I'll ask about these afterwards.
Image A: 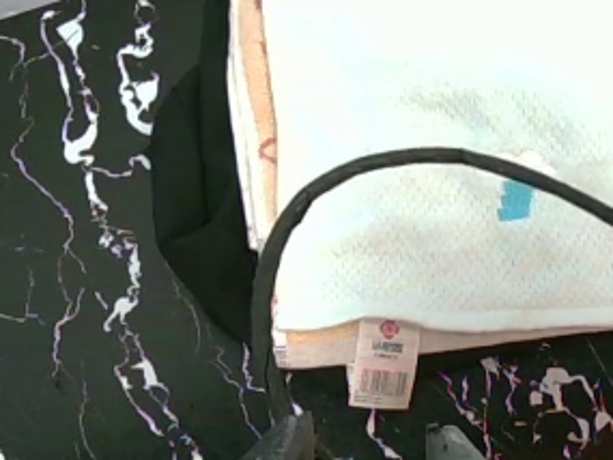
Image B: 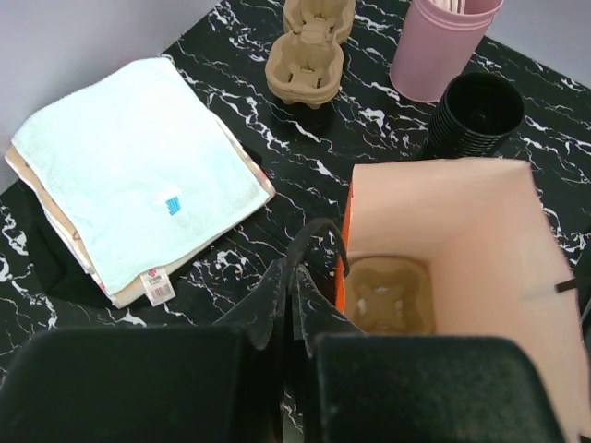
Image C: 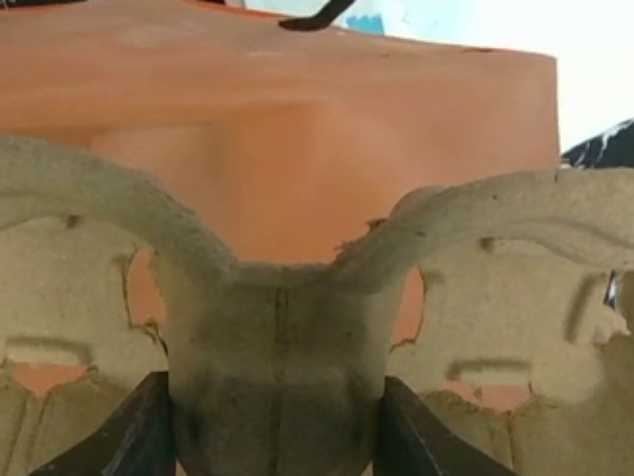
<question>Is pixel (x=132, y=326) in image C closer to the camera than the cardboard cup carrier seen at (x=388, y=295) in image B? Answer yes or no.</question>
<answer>yes</answer>
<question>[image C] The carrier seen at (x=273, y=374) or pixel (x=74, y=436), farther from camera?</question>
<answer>pixel (x=74, y=436)</answer>
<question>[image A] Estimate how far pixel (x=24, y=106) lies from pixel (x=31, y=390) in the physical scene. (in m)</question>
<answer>0.166</answer>
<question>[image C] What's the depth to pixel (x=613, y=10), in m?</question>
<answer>0.482</answer>
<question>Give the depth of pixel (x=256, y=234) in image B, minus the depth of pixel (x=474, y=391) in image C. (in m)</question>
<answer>0.314</answer>
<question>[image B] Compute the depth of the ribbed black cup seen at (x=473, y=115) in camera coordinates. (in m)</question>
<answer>0.452</answer>
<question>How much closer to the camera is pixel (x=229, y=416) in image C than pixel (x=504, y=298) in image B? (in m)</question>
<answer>0.123</answer>
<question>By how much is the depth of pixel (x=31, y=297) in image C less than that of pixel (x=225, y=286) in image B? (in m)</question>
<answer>0.309</answer>
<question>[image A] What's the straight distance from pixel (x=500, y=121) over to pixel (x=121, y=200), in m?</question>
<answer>0.207</answer>
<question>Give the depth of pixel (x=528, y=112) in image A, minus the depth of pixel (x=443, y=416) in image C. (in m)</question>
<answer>0.250</answer>
